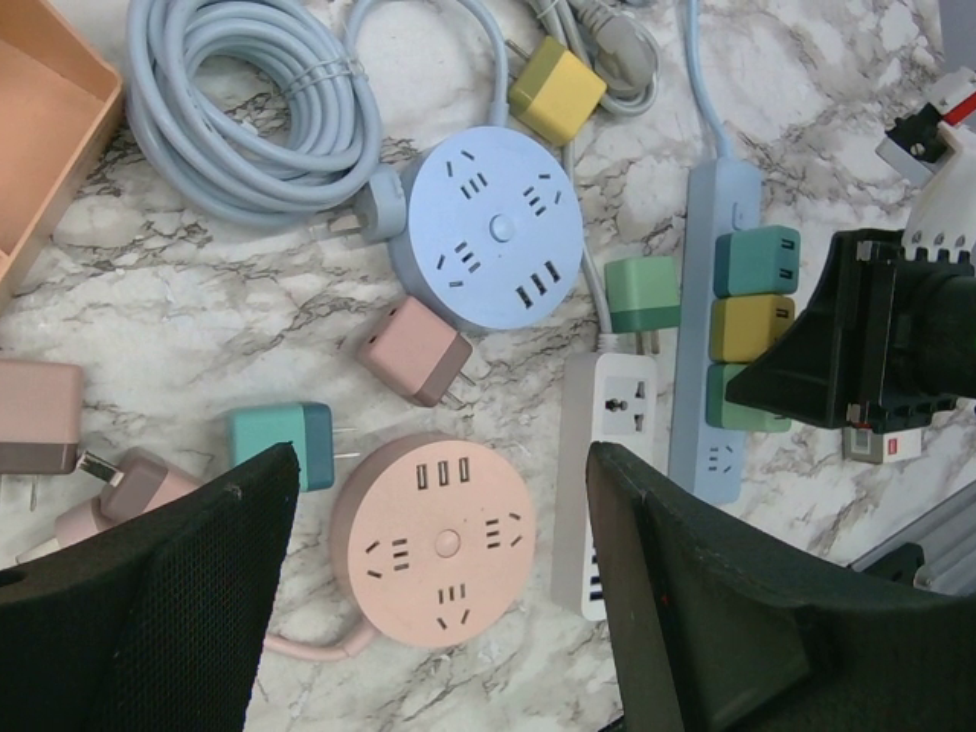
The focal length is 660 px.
If the image were mirrored left-to-right, which side would the blue power strip at (x=708, y=449) be on relative to the plug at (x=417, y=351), left or right? Answer: left
If the hand sits mid-frame, which side of it, right or left, has less room to spare because of the blue power strip at (x=708, y=449)? Answer: right
Treating the picture as a map oriented with north at the top, which is further south: the pink round power strip at (x=433, y=514) or the plug? Answer: the pink round power strip
